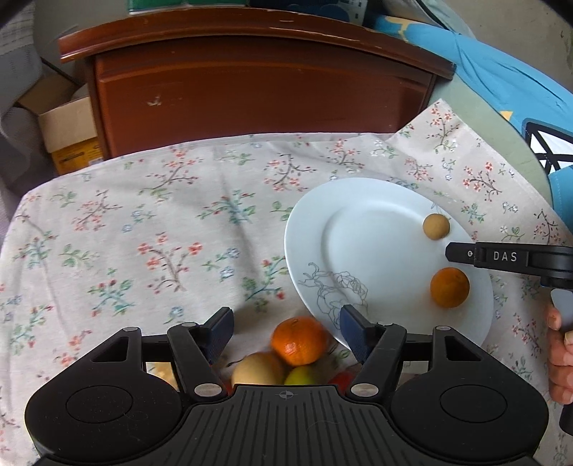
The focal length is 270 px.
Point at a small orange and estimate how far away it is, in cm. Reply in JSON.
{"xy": [299, 340], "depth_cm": 13.8}
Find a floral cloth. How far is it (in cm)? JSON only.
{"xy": [150, 240], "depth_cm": 20.5}
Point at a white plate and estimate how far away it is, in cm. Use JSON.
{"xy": [357, 245], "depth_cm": 22.6}
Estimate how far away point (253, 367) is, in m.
0.133
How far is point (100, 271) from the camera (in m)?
0.177
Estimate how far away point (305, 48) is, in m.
0.230
